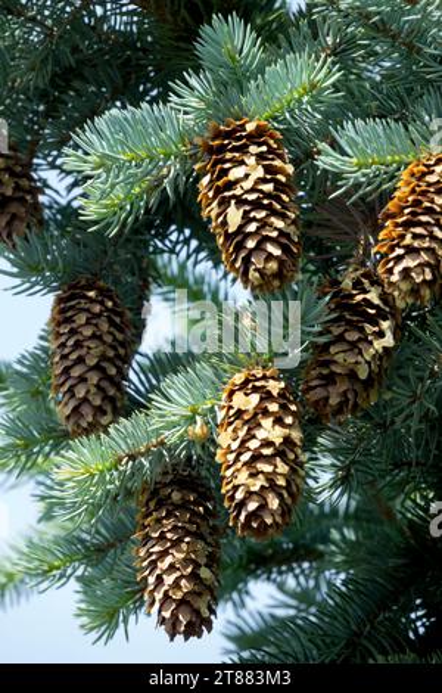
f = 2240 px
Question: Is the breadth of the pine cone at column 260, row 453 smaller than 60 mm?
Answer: yes

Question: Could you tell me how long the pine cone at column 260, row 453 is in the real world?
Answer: about 78 mm

